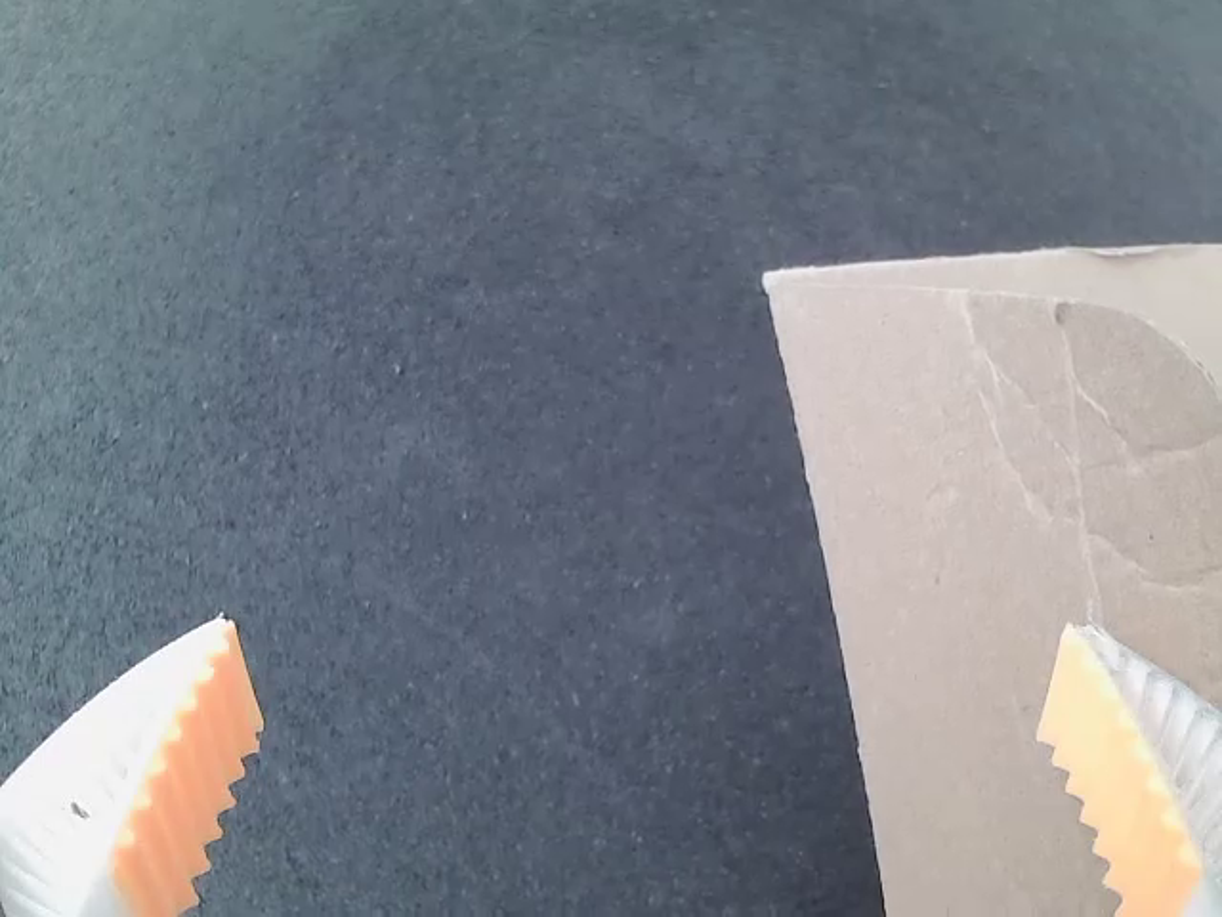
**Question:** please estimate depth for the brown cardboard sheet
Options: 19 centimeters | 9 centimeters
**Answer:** 19 centimeters

